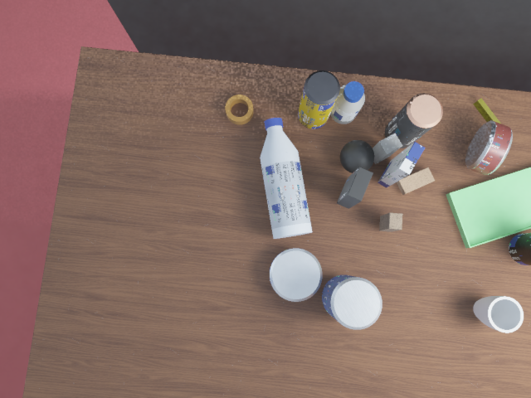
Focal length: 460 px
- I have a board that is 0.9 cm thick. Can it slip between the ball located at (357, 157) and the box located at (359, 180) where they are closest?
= no
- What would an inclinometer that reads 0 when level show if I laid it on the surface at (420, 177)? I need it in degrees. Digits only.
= 0
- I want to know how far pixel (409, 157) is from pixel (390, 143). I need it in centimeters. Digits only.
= 6.3
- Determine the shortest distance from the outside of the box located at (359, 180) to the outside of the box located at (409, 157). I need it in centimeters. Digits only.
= 3.1
